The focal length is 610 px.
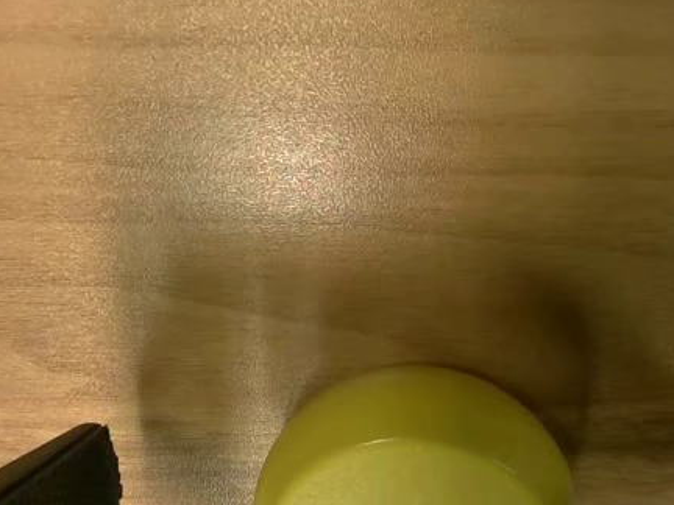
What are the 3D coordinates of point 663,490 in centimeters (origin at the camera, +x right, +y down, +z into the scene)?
(5.4, 4.0, 9.6)

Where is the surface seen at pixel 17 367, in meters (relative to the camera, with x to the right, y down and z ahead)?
(-0.053, 0.019, 0.107)

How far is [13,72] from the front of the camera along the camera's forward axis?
0.304 feet

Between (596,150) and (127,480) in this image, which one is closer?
(596,150)

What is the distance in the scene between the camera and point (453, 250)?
90 millimetres

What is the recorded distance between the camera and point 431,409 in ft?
0.265

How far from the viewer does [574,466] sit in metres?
0.097

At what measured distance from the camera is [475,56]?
0.082 meters

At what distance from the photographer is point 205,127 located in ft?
0.296

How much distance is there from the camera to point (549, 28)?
0.259 ft

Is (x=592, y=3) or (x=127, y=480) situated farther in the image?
(x=127, y=480)

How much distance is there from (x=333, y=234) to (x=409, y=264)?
1.2 centimetres

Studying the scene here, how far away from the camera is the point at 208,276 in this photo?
0.319 feet

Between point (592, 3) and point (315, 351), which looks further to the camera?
point (315, 351)

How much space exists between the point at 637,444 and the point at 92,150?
0.317 feet

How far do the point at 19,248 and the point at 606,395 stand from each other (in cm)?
9.5

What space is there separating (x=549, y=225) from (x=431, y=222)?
1.7cm

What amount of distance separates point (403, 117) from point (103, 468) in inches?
2.44

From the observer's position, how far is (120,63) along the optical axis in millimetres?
90

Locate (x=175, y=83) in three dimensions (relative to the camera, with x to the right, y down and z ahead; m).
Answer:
(-0.023, -0.024, 0.089)

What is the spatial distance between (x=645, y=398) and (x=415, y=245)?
0.044 meters
